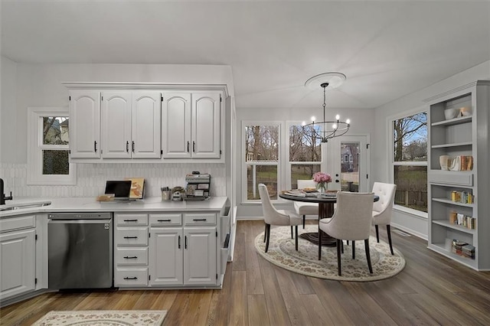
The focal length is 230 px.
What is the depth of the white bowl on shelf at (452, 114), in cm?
339.1
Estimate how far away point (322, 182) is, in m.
3.74
